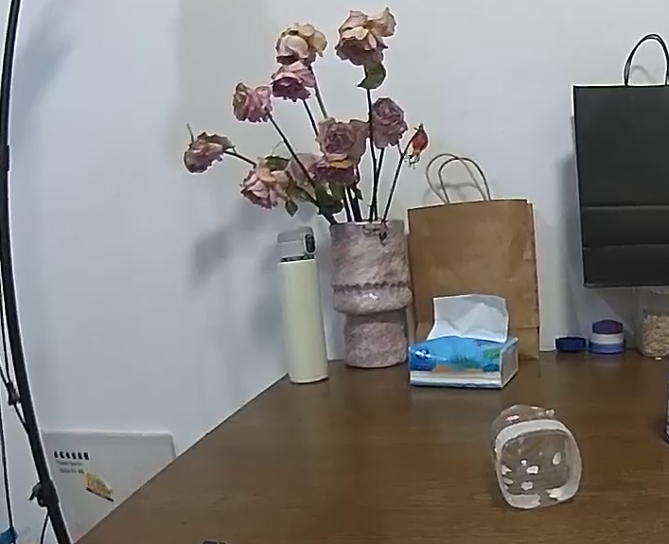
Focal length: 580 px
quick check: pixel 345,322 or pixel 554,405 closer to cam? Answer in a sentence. In the depth comparison of pixel 345,322 and pixel 554,405, the closer one is pixel 554,405.
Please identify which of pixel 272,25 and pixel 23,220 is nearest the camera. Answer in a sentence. In this photo, of pixel 272,25 and pixel 23,220, the one closer to the camera is pixel 272,25.
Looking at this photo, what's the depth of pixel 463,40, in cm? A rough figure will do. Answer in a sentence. Seen from the camera, pixel 463,40 lies at a depth of 98 cm.
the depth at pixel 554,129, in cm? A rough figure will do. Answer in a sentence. The distance between the camera and pixel 554,129 comes out to 95 cm.
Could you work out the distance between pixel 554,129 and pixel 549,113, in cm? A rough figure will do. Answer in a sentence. As the crow flies, pixel 554,129 to pixel 549,113 is 3 cm.
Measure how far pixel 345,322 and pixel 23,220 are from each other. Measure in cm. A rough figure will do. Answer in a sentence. The distance from pixel 345,322 to pixel 23,220 is 89 cm.
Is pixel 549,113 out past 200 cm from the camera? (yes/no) no
